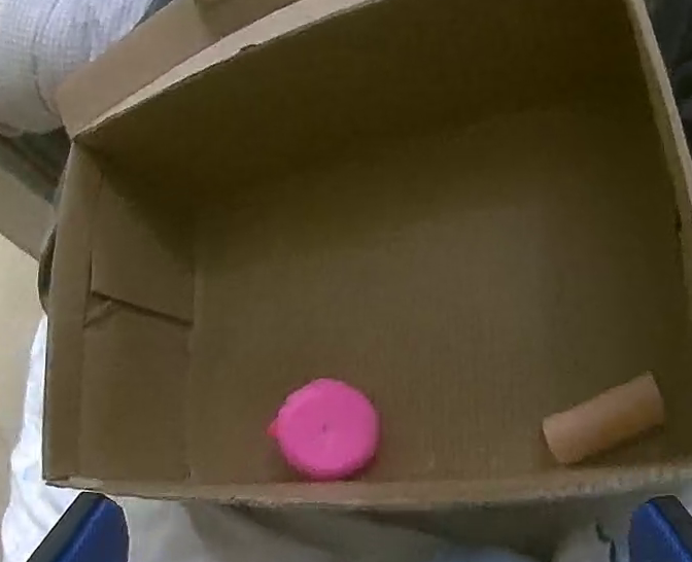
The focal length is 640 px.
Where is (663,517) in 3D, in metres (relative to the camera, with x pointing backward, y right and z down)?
(-0.091, 0.053, 0.039)

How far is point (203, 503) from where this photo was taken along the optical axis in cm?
31.6

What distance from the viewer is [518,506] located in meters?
0.240

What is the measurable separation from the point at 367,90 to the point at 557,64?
0.289 feet

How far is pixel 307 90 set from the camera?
0.938 ft

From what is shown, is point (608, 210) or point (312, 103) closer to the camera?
point (608, 210)

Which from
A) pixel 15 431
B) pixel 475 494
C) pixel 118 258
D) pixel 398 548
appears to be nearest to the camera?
pixel 475 494

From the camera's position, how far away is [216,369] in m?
0.356

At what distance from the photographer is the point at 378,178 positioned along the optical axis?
33.2 centimetres

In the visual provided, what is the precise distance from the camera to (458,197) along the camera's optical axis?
1.003ft

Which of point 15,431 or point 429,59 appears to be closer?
point 429,59

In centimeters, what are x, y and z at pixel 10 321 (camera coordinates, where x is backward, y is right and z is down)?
(-155.9, -91.7, 9.7)

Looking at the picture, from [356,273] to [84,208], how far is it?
0.487 feet

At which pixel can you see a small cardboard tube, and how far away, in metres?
(602, 421), 0.233 metres

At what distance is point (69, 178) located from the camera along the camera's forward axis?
30.9 cm

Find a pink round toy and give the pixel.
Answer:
(329, 429)

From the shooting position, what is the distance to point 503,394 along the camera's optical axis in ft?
0.879

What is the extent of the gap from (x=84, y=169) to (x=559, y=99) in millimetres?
246

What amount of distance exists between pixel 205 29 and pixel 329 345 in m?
0.268

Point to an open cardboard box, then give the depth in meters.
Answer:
[683,187], 0.165 meters
